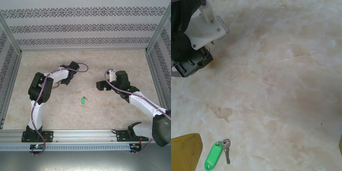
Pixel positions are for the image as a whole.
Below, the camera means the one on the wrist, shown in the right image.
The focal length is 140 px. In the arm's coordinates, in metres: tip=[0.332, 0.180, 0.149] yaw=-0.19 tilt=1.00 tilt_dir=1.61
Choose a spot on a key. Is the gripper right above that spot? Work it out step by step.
Key: pixel (217, 155)
Going straight down, the gripper lands at: (301, 153)
Gap right in the picture ≈ -0.147 m
Gap up in the picture ≈ 0.000 m
Picture right, in the arm's axes = (cos(yaw), sin(yaw)) = (cos(-0.19), sin(-0.19)) = (0.982, -0.189)
Picture up, in the arm's axes = (-sin(yaw), cos(yaw)) = (0.189, 0.982)
Move = gap right × picture right + gap up × picture up = -0.147 × (0.982, -0.189) + 0.000 × (0.189, 0.982) = (-0.144, 0.028) m
Goal = tip + move = (0.332, 0.180) + (-0.144, 0.028) = (0.188, 0.208) m
Distance to move = √((-0.144)² + 0.028²) = 0.147 m
Lined up (within 0.02 m)? 0.147 ≥ 0.02, so no
